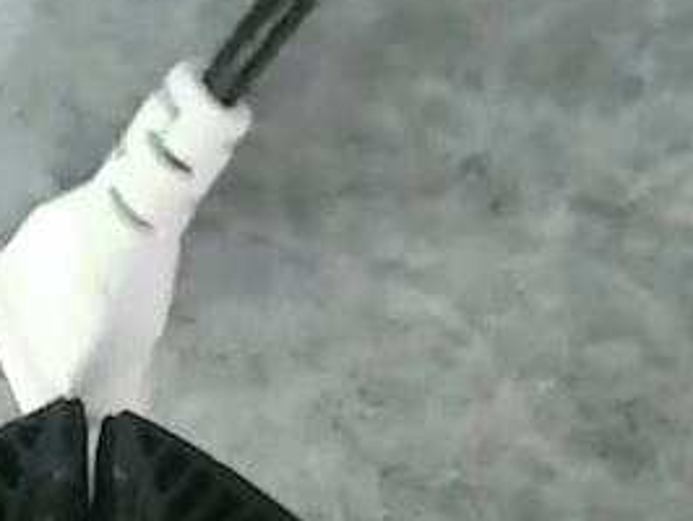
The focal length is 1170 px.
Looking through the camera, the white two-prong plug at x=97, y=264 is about 4.8in away.
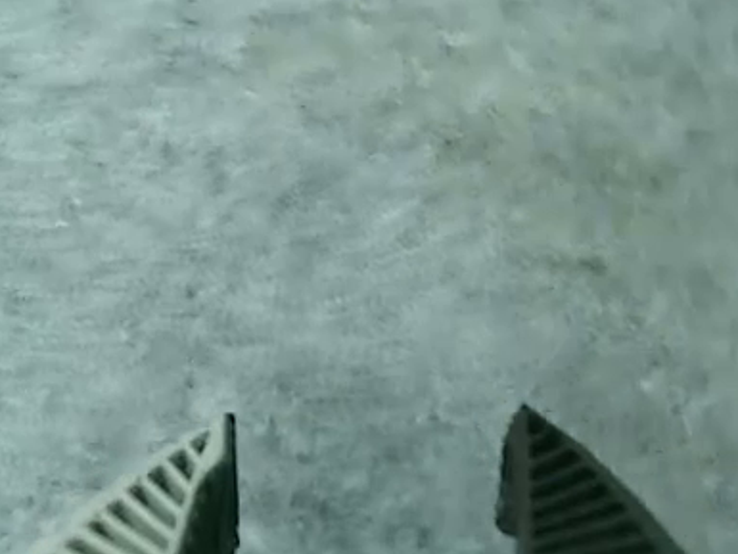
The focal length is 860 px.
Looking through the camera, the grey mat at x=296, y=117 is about 7.2in away.
